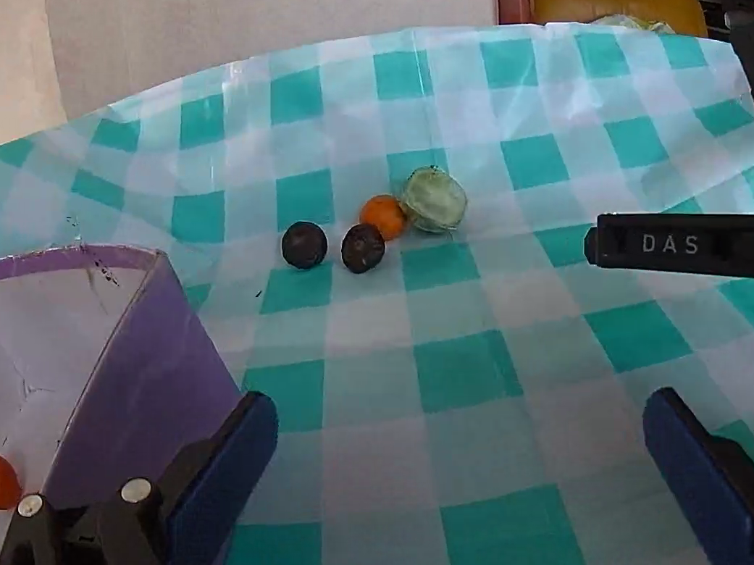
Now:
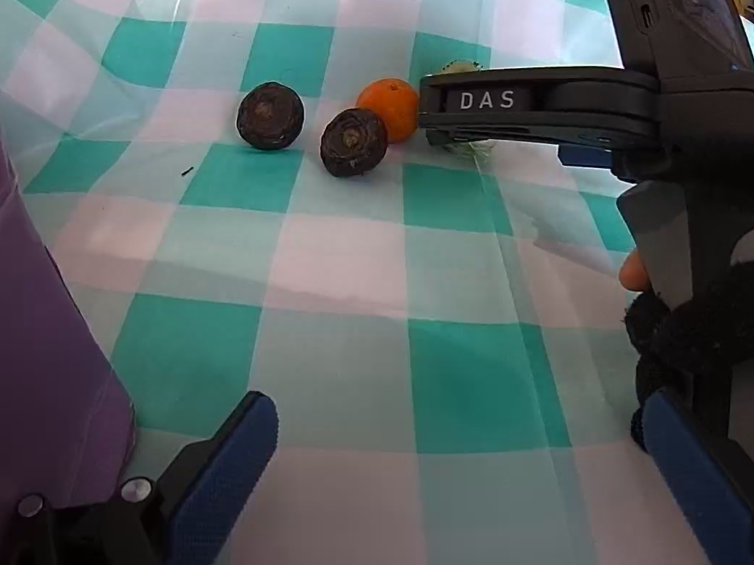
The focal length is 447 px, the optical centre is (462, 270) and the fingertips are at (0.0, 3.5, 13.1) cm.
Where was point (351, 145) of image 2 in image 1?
[361, 250]
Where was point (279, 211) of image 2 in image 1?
[326, 303]
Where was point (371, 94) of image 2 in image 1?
[367, 211]
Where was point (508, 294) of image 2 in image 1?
[479, 314]
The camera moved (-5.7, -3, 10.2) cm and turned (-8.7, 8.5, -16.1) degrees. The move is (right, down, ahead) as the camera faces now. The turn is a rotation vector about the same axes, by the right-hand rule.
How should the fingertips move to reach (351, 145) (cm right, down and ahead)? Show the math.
Same point in image 1: (361, 250)
Lens distortion: small
Without the rotation = (361, 250) rotated by (8.7, -8.5, 16.1) degrees = (306, 140)
Disparity in x = 306 - 351 = -45 px
Pixels from centre = 306 - 462 = -156 px
Depth = (focal length × move right - pixels from centre × move ahead) / disparity = (447 × (-5.7) - (-156) × 10.2) / (-45) = (-2547.9 - (-1591.2)) / (-45) = -956.7 / (-45) = 21.3 cm
Right of the camera ≈ -5.5 cm
Down from the camera ≈ -6.3 cm
From the fingertips = (right, down, depth) - fingertips = (-5.5, -6.3, 21.3) - (0.0, 3.5, 13.1) = (-5.5, -9.8, 8.2) cm
Would the fingertips close on that exact spot? no
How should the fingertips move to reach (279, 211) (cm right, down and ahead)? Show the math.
Same point in image 1: (326, 303)
Lens distortion: too large to triangulate
Estimated depth ≈ 19.9 cm
Right of the camera ≈ -8.7 cm
Down from the camera ≈ -2.8 cm
From the fingertips = (right, down, depth) - fingertips = (-8.7, -2.8, 19.9) - (0.0, 3.5, 13.1) = (-8.7, -6.3, 6.8) cm
Would the fingertips close on that exact spot? no
